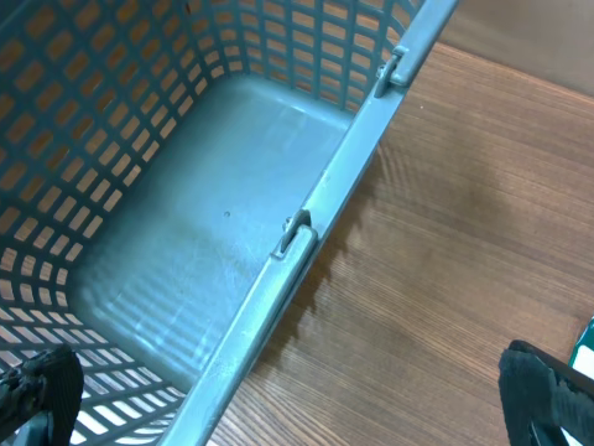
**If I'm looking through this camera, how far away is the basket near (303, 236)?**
roughly 19.1 cm

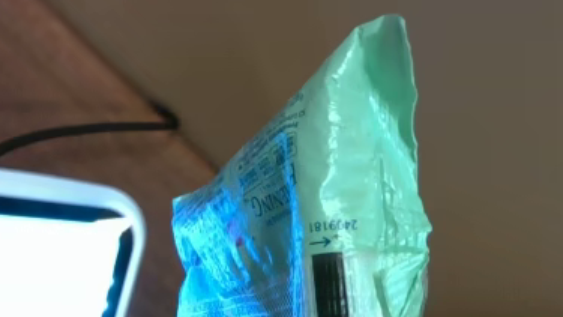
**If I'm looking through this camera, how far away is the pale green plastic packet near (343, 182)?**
roughly 8.1 cm

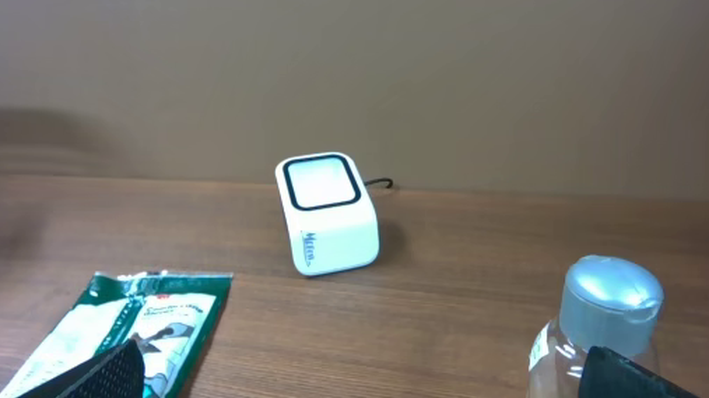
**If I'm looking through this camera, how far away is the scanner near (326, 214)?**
roughly 44.2 cm

